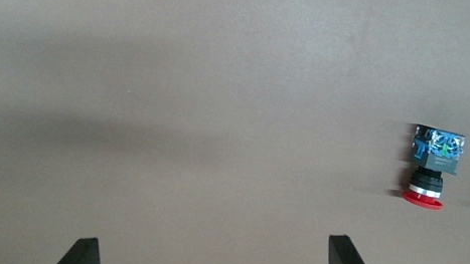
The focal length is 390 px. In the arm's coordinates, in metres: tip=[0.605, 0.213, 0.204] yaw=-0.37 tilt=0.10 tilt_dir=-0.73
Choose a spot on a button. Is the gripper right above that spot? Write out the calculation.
Button: at (434, 165)
Spot straight below the gripper: (206, 133)
Error right in the picture ≈ 0.215 m
Error up in the picture ≈ -0.035 m
Picture right, in the arm's axes = (cos(yaw), sin(yaw)) = (cos(-0.37), sin(-0.37)) = (0.932, -0.362)
Picture up, in the arm's axes = (-sin(yaw), cos(yaw)) = (0.362, 0.932)
Move = error right × picture right + error up × picture up = 0.215 × (0.932, -0.362) + (-0.035) × (0.362, 0.932) = (0.188, -0.110) m
Goal = tip + move = (0.605, 0.213) + (0.188, -0.110) = (0.793, 0.103) m
Length of the move = √(0.188² + (-0.110)²) = 0.218 m
Lined up (within 0.02 m)? 0.218 ≥ 0.02, so no
